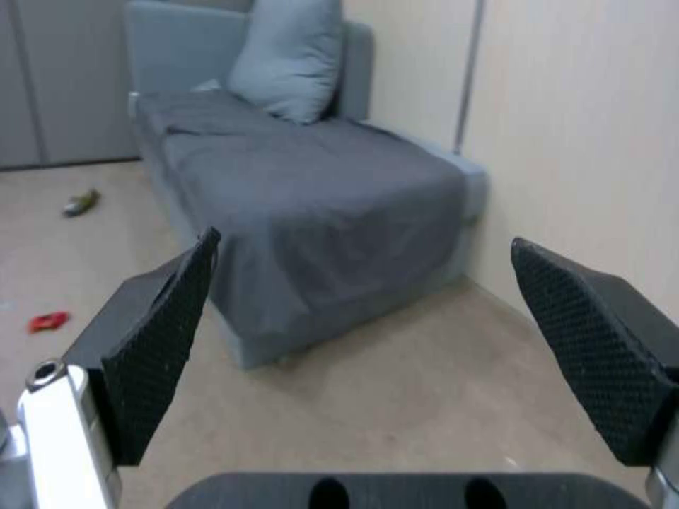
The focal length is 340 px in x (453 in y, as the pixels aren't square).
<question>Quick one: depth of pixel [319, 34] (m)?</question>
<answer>1.217 m</answer>
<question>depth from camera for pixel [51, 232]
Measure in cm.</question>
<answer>108.0 cm</answer>
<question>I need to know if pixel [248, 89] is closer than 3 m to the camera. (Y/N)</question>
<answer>Y</answer>
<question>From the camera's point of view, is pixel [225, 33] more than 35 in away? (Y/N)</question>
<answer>Y</answer>
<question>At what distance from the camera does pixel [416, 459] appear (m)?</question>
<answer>0.655 m</answer>
